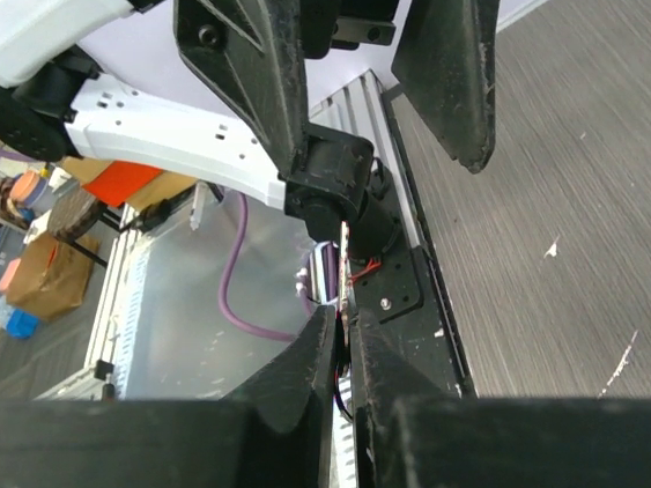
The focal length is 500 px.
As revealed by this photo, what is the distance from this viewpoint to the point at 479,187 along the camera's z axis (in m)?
0.498

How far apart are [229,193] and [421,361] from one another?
472 mm

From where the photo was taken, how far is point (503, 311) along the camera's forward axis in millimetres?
413

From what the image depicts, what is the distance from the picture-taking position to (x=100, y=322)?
84.0 centimetres

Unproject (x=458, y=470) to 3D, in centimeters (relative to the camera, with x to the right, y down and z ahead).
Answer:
(0.8, 1.4, 3.0)

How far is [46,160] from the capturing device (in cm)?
45.7

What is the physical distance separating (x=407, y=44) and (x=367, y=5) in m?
0.028

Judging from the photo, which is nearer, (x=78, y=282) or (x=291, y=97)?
(x=291, y=97)

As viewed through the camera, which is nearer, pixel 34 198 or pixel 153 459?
pixel 153 459

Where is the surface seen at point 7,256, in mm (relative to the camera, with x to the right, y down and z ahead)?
(-2284, 89, 3693)

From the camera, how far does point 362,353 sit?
0.329ft

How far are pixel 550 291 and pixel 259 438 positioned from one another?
1.331 feet

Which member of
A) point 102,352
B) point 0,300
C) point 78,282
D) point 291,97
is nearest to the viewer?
point 291,97

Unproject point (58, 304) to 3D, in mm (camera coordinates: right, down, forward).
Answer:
(-1560, 357, 2990)

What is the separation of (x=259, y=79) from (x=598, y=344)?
32.1cm

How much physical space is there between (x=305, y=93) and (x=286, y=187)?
295 mm

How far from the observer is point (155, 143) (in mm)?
435

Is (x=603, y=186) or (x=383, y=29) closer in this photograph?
(x=383, y=29)

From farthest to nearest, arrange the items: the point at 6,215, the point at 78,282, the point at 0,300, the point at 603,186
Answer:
the point at 6,215
the point at 0,300
the point at 78,282
the point at 603,186

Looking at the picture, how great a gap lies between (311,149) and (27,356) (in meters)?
3.278

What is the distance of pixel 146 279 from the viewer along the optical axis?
2.724 feet

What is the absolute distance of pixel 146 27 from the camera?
0.673m

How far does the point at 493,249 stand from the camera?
451 millimetres
